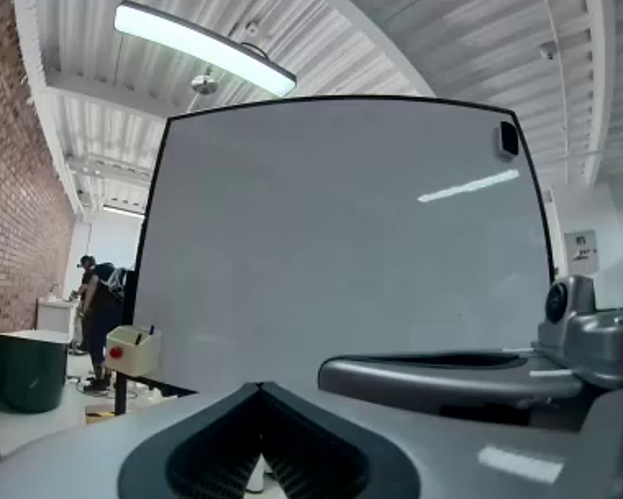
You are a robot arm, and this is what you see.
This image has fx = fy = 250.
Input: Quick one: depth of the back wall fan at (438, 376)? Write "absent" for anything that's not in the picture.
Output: absent
Input: Locate a whiteboard with one point. Write "absent" for anything that's not in the picture.
Output: (335, 245)
